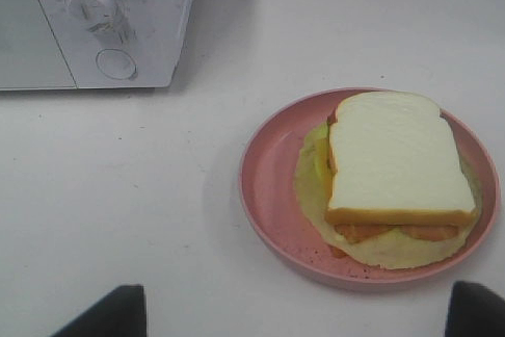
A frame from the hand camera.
Operator: State the lateral offset of the pink plate at column 275, row 201 with respect to the gripper tips. Report lengths in millimeters.
Robot: 11 left
Operator: State the lateral offset of the sandwich at column 396, row 164 with respect to the gripper tips. Report lengths in millimeters.
Robot: 83 right
Operator: What distance separates the sandwich at column 396, row 164 from the camera? Report lengths in millimeters.
Robot: 401
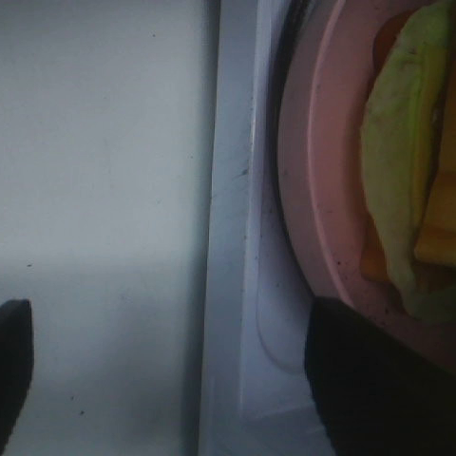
Operator: State the lateral offset of the plate at column 314, row 181 with respect to the gripper tips. Report lengths in millimeters.
Robot: 53 right
Operator: State the lateral offset of the sandwich at column 414, row 161 with respect to the gripper tips. Report lengths in millimeters.
Robot: 113 right
Operator: What distance separates the sandwich at column 414, row 161 from the camera? Report lengths in millimeters.
Robot: 218
